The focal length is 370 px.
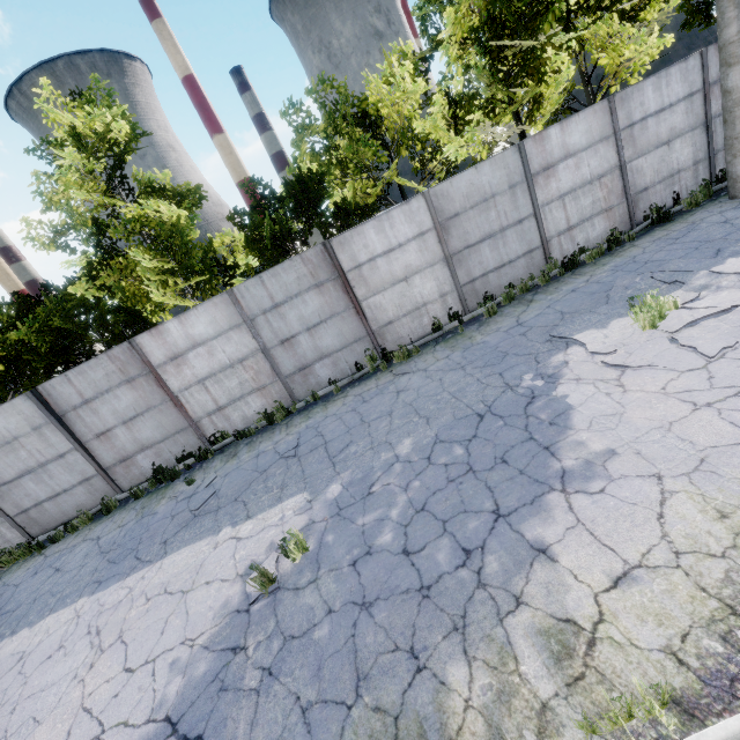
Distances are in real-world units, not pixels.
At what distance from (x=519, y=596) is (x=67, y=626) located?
7.80 metres

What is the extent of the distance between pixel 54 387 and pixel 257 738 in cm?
1012

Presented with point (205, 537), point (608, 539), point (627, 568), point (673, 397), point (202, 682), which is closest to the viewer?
point (627, 568)

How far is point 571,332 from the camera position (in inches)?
297

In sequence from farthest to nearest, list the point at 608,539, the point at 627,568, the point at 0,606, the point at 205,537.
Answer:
the point at 0,606, the point at 205,537, the point at 608,539, the point at 627,568

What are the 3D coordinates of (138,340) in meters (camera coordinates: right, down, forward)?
(-6.19, -0.79, 9.88)

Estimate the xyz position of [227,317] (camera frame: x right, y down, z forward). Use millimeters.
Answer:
(-3896, -1435, 10094)

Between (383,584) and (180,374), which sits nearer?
(383,584)

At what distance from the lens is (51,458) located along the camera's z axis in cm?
1027

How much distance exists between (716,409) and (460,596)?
3894 mm

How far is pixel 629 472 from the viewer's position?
14.4 feet

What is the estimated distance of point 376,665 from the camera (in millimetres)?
3758

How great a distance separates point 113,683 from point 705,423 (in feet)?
27.5

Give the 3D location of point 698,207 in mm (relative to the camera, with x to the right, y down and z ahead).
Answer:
(9432, -4658, 10609)

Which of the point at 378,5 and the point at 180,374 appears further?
the point at 378,5

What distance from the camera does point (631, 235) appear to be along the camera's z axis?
10.9 meters

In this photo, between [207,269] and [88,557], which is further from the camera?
[207,269]

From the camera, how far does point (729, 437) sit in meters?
4.21

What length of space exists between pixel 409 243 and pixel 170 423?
334 inches

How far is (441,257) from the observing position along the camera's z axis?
10445 mm

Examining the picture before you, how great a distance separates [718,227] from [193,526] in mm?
13873

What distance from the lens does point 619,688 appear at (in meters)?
2.84

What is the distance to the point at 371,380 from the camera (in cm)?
1013
